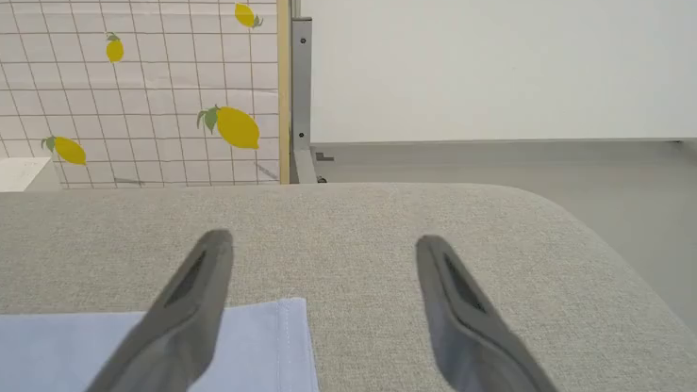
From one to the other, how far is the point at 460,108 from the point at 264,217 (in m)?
0.841

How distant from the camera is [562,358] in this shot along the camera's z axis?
303 mm

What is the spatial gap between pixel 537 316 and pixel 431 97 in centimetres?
84.1

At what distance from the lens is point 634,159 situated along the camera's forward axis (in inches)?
50.89

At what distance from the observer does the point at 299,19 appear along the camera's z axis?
94.3 centimetres

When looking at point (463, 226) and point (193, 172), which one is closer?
point (463, 226)

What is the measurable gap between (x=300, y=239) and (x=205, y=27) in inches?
22.47

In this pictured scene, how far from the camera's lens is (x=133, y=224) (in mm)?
370

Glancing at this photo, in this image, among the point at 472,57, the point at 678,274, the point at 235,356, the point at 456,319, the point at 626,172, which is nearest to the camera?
the point at 456,319

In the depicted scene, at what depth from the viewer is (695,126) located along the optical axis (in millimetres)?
1259

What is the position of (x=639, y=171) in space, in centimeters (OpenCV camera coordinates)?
(73.8, -6.0, 124.3)

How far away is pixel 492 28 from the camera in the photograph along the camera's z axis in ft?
3.411

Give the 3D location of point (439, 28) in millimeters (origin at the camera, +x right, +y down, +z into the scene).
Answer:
(195, -358, 1022)

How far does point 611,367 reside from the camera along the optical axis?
0.303 meters

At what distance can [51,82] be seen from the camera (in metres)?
0.800

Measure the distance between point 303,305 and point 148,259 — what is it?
0.402 feet

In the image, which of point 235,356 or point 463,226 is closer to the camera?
point 235,356

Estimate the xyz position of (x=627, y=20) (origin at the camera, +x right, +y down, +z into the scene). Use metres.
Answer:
(0.612, -0.386, 1.072)

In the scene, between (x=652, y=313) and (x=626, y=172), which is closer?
(x=652, y=313)

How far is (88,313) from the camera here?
282 millimetres

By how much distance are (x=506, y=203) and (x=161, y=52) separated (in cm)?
64.3

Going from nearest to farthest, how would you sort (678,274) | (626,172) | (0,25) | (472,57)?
(0,25) → (678,274) → (472,57) → (626,172)

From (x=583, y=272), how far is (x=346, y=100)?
0.775 meters
